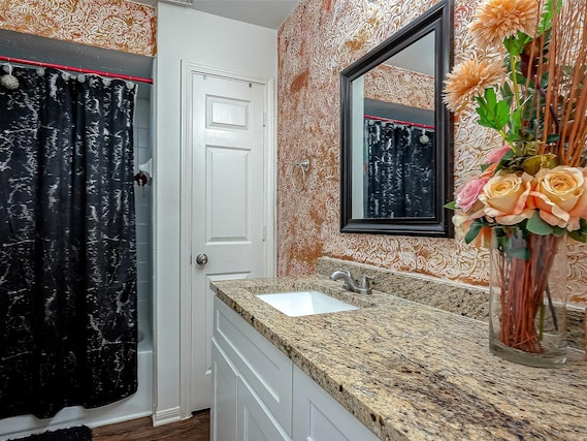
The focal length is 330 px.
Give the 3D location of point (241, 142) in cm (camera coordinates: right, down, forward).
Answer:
(-34, -51, 216)

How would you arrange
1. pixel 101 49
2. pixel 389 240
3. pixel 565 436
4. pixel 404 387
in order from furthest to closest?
pixel 101 49
pixel 389 240
pixel 404 387
pixel 565 436

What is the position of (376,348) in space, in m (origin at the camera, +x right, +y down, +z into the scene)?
(0.18, 0.28, 0.72)

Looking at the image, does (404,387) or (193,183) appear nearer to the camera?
(404,387)

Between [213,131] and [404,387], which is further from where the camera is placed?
[213,131]

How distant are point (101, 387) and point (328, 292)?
5.05ft

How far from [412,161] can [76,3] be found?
2011 millimetres

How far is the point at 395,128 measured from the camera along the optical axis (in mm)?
1274

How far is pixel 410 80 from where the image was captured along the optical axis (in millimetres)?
1217

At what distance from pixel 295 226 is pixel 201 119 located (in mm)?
889

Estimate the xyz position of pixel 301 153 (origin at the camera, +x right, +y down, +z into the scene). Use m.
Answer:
(0.05, -0.39, 1.93)

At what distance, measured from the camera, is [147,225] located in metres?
2.50

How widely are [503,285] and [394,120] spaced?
0.80 metres

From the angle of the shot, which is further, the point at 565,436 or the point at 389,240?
the point at 389,240

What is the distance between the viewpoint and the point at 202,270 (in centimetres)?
205

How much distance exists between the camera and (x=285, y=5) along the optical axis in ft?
6.57

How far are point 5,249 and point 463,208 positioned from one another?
2.16 m

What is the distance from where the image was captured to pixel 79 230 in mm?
1910

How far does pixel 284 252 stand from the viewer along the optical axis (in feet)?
7.03

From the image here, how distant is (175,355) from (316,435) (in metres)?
1.54

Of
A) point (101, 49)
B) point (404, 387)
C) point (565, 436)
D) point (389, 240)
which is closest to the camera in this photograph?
point (565, 436)

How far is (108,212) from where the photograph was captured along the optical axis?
6.41 ft

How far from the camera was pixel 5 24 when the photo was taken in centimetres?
166
